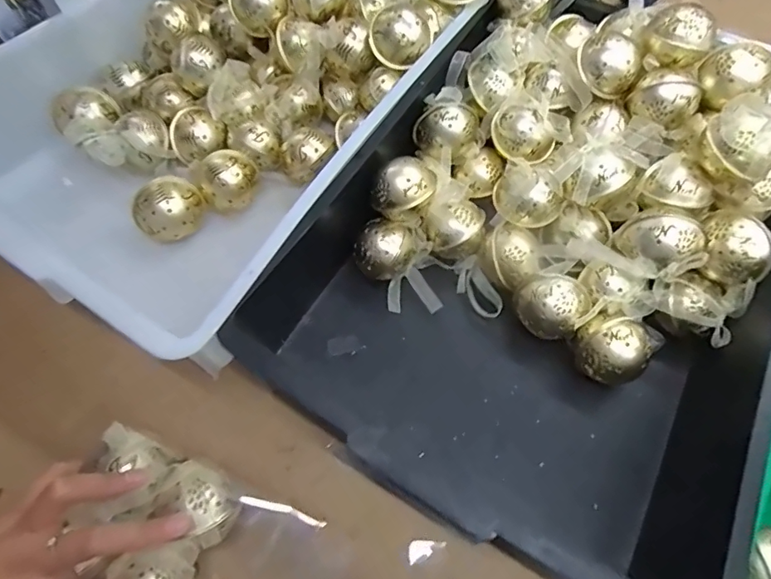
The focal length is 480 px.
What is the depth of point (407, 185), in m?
0.397
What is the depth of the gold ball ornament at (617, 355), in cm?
39.6
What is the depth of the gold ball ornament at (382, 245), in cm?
43.3
